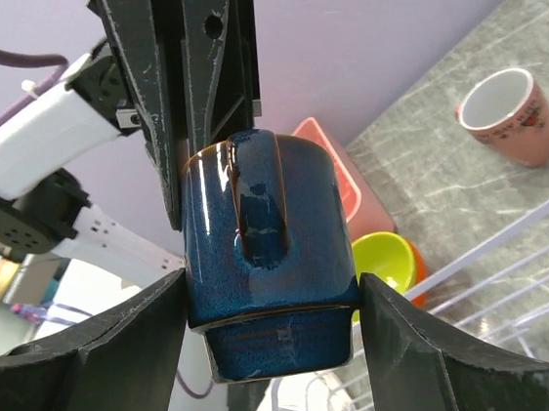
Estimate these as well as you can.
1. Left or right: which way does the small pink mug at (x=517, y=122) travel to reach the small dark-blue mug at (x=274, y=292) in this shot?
left
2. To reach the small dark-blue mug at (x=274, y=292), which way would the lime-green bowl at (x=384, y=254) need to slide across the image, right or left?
left
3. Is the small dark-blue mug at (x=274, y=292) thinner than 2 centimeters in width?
no
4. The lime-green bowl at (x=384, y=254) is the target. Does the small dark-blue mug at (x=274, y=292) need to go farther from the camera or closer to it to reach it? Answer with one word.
farther
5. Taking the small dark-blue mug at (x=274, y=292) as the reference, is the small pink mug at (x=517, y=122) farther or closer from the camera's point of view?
farther
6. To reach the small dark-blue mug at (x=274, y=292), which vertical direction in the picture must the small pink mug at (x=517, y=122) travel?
down
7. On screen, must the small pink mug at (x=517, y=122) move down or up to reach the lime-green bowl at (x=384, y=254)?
down
